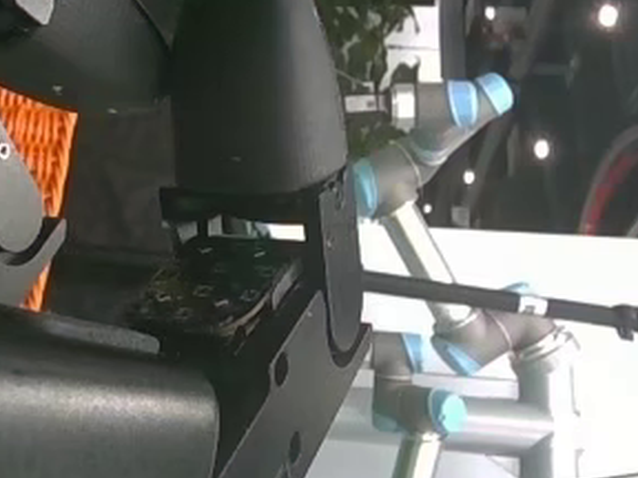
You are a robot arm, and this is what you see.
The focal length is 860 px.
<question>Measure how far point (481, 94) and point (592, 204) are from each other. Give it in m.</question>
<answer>Roughly 4.213 meters.</answer>
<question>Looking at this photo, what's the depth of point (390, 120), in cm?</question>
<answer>Roughly 136.6 centimeters.</answer>
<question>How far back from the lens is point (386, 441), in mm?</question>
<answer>Roughly 1632 millimeters.</answer>
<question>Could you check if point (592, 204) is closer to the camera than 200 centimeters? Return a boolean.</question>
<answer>False</answer>
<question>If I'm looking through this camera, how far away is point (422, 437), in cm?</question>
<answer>Roughly 146.8 centimeters.</answer>
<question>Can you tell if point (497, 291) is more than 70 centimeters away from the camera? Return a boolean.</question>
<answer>True</answer>
